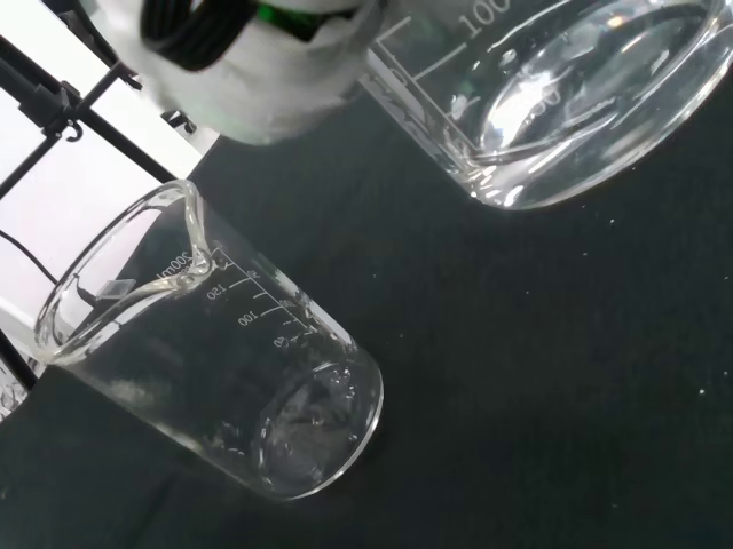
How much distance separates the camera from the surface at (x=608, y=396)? 18.9 cm
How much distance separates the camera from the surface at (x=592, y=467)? 17.8 cm
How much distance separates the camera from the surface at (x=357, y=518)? 21.6 cm
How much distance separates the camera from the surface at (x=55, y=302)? 22.3 cm
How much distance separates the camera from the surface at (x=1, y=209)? 136.2 cm
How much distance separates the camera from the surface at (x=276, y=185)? 44.0 cm
